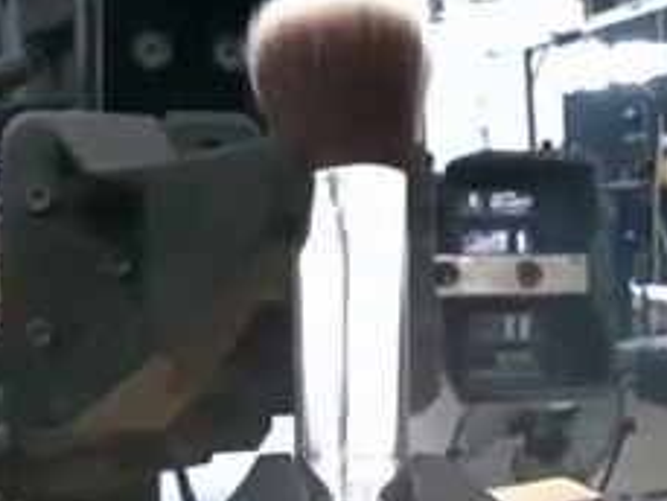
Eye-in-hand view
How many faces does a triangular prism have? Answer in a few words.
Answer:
It has five faces.
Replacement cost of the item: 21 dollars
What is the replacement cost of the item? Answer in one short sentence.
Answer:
The replacement cost is 21 dollars.
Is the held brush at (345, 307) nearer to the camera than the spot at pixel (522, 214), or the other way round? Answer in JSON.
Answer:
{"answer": "held brush at (345, 307)"}
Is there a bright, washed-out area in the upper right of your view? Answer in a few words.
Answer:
Yes, there is.
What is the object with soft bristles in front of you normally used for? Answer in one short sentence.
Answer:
It is normally used for applying makeup such as powder.
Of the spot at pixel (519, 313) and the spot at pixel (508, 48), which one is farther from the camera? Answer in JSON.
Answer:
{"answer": "spot at pixel (508, 48)"}
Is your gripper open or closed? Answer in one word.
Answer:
Closed
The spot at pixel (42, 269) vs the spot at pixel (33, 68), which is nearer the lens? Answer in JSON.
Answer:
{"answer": "spot at pixel (42, 269)"}
